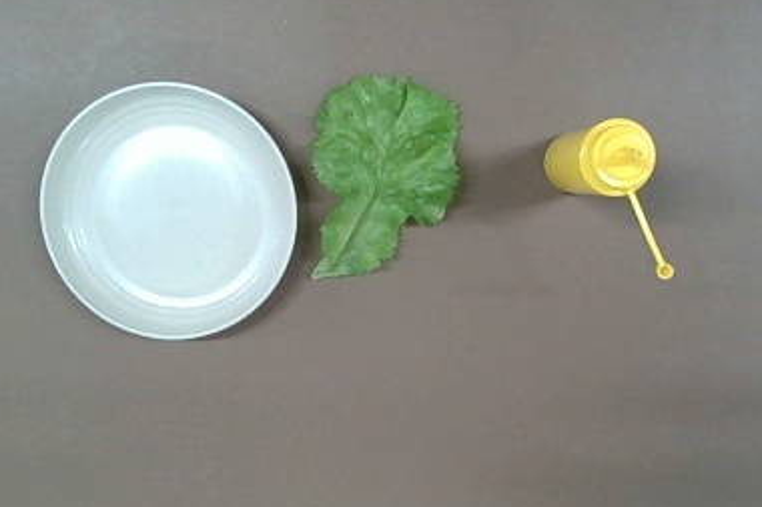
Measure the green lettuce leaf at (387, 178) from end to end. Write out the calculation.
Physical size ≈ 14.1 cm
Opposite edges: (387, 77), (387, 259)
Apparent size = 259 − 77 = 182 px
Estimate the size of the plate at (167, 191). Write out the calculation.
Physical size ≈ 20.0 cm
Opposite edges: (168, 83), (168, 339)
Apparent size = 339 − 83 = 256 px
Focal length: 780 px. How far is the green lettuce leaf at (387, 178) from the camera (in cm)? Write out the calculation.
Depth = focal length × physical size ÷ apparent size = 780 × 14.1 ÷ 182 = 60.4 cm
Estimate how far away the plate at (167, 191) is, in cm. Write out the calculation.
Depth = focal length × physical size ÷ apparent size = 780 × 20.0 ÷ 256 = 60.9 cm
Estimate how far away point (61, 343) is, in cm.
63.9
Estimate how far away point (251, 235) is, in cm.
61.7
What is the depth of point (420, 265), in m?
0.630
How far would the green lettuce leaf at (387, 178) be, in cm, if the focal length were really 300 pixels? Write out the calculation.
Depth = focal length × physical size ÷ apparent size = 300 × 14.1 ÷ 182 = 23.2 cm
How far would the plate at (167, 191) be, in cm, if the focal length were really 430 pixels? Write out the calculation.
Depth = focal length × physical size ÷ apparent size = 430 × 20.0 ÷ 256 = 33.6 cm
